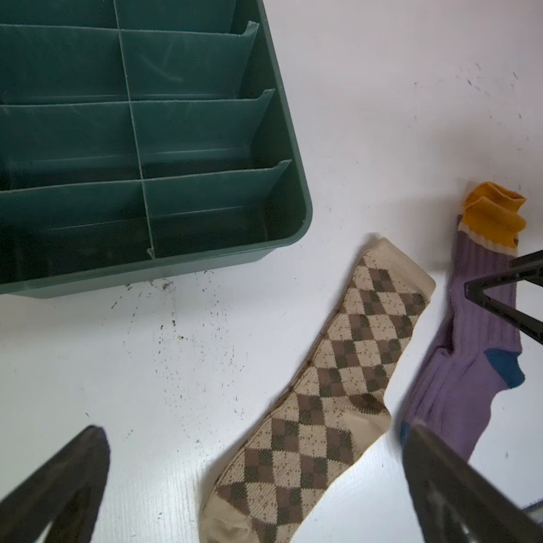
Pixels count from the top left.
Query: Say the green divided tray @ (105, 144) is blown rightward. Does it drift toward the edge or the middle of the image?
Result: the middle
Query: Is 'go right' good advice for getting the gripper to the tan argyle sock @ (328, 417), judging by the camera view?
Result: yes
